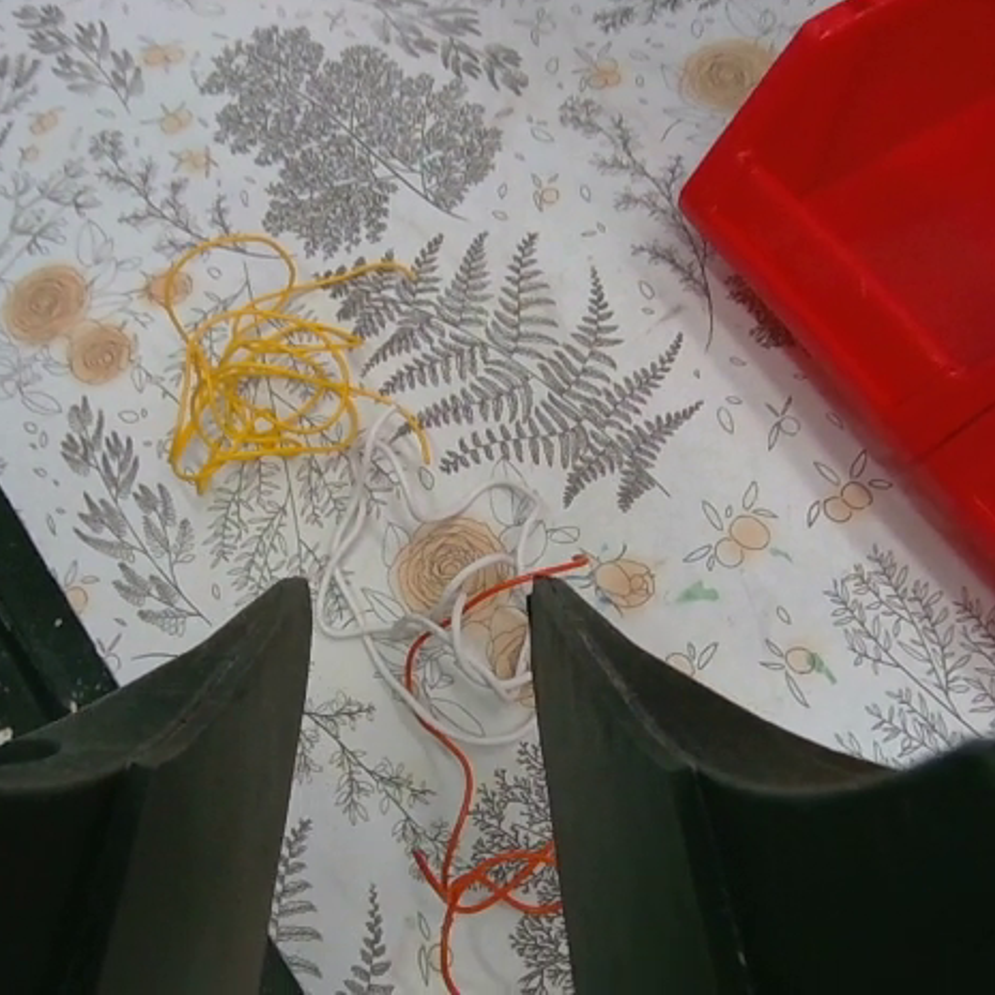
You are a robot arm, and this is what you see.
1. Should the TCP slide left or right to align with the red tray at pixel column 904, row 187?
Right.
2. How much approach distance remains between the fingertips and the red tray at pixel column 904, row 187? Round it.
About 8 in.
